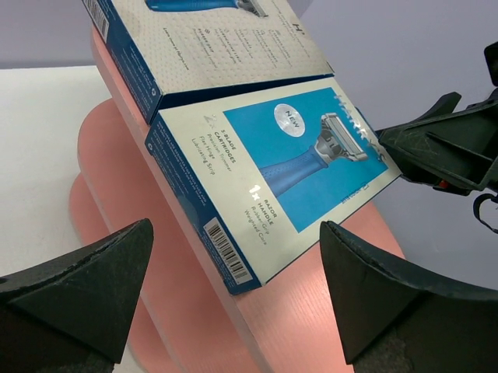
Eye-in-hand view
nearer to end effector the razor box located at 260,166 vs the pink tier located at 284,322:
razor box
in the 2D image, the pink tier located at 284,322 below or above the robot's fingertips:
below
